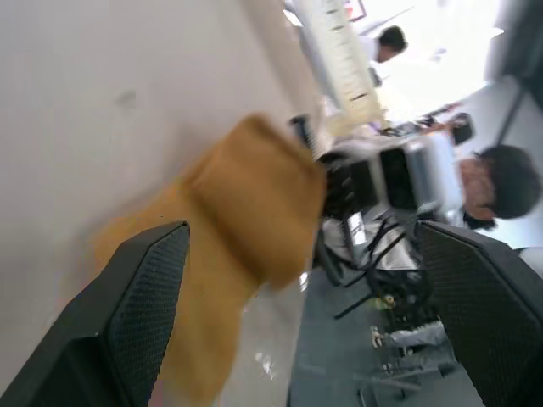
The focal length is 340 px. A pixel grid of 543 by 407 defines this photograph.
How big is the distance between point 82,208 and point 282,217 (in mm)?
97

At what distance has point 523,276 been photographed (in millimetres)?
65

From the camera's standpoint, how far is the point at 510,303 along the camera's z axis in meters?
0.062

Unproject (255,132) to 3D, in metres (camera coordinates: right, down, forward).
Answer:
(-0.010, -0.041, 0.188)

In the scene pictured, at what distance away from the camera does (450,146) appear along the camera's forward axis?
0.602 ft

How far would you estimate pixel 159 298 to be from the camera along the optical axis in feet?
0.255

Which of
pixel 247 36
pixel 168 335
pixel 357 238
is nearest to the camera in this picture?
pixel 168 335

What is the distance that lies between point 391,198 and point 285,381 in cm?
12.8

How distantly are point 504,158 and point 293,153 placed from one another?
0.923 meters

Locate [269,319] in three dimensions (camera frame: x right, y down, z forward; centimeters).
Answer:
(-0.3, 6.6, 19.3)

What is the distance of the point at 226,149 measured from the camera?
6.62 inches

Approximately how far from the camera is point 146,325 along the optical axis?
0.228ft

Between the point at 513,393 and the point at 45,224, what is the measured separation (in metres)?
0.122

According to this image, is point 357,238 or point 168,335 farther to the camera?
point 357,238

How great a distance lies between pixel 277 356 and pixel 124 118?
0.147 metres

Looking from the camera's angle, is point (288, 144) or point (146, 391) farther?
point (288, 144)

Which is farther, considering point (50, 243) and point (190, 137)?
point (190, 137)

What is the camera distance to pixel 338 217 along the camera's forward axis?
23.0 cm

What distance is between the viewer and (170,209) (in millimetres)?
142

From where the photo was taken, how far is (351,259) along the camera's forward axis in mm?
238

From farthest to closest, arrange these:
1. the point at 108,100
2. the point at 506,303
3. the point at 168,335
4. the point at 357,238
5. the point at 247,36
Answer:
the point at 247,36, the point at 357,238, the point at 108,100, the point at 168,335, the point at 506,303

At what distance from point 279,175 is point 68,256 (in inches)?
4.55

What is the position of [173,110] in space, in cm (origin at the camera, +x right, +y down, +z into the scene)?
(-5.4, -5.1, 17.9)
